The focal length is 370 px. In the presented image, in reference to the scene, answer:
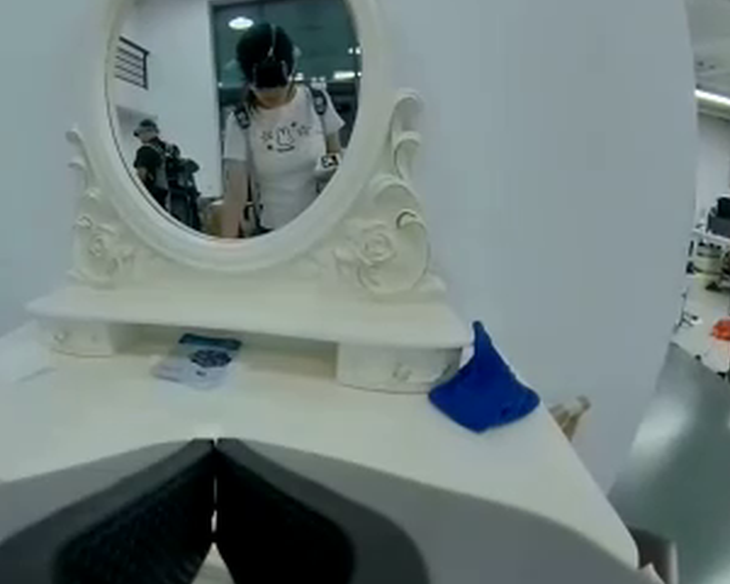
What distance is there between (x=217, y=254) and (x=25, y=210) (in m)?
0.484

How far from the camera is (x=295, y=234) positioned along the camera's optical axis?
0.589 metres

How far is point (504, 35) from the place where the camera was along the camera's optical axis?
537mm

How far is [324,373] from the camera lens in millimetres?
579

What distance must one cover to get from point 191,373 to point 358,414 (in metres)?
0.259

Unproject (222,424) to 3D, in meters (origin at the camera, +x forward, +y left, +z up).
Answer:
(0.434, 0.169, -0.173)

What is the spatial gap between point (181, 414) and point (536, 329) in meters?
0.595

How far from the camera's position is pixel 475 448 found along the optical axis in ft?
1.492

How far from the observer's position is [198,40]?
1.640 feet

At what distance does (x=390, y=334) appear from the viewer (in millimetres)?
528

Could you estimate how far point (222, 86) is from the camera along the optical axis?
531mm

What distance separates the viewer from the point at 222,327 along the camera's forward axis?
511 millimetres

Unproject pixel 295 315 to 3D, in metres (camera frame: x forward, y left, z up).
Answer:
(0.554, 0.101, -0.036)

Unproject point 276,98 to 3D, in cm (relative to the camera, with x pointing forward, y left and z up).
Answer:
(54.6, 12.6, 31.6)

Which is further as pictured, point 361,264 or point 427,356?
point 361,264

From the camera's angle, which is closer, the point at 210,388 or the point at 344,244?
the point at 210,388

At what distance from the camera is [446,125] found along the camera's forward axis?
565 millimetres

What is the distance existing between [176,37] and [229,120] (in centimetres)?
18.6

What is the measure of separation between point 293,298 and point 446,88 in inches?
16.11

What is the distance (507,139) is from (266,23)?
1.403 feet

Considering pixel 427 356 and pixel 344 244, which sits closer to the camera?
pixel 427 356
